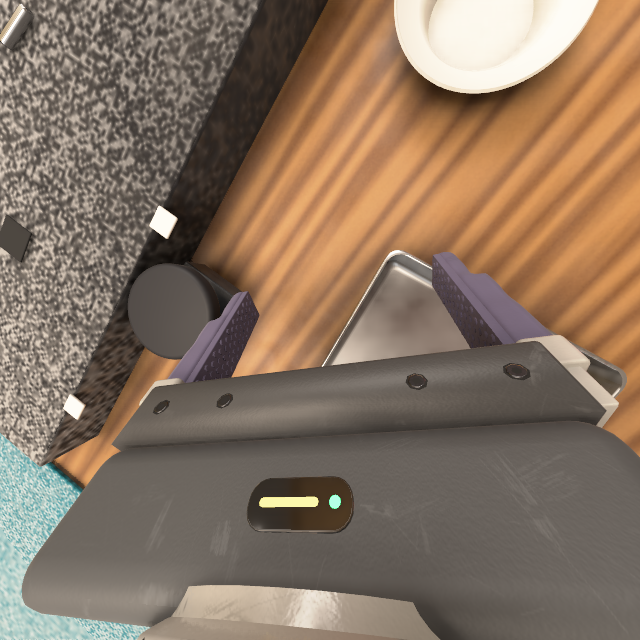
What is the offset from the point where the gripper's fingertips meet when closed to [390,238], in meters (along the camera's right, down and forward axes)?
(0.044, -0.043, 0.038)

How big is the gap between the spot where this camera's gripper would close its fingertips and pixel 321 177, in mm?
101

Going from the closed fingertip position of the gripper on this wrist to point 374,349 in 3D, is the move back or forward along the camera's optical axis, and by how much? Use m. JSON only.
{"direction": "forward", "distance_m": 0.048}

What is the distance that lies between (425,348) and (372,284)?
0.073m

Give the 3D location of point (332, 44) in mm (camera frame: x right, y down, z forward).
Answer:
(9, -201, 179)

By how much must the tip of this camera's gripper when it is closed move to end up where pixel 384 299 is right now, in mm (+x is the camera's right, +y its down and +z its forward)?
(40, 4, 41)

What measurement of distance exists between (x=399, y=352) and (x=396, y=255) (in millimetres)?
78

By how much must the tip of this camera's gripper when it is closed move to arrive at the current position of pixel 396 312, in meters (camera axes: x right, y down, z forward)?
(0.050, 0.014, 0.041)

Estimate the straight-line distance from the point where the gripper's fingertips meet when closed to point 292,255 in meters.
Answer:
0.071

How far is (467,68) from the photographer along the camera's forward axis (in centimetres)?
16.2

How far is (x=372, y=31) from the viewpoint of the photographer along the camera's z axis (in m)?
0.173

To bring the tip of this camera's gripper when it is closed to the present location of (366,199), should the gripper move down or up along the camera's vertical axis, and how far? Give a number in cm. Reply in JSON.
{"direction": "up", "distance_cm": 7.3}

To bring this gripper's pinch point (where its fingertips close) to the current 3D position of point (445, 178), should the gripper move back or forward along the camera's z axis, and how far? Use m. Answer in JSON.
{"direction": "forward", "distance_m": 0.026}

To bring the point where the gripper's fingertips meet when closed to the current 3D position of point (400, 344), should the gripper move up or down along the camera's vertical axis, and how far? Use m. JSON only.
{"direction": "down", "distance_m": 0.039}

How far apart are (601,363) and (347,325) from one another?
151 millimetres

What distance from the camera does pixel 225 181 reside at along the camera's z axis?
0.197 metres

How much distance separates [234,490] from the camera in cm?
4.7

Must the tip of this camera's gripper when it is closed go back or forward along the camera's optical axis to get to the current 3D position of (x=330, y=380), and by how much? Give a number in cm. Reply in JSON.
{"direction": "back", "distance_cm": 8.7}

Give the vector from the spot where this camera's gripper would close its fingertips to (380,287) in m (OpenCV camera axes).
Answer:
(0.037, -0.006, 0.041)

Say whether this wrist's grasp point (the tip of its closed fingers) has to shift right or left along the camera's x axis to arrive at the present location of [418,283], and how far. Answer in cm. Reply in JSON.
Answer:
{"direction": "right", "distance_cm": 6.5}
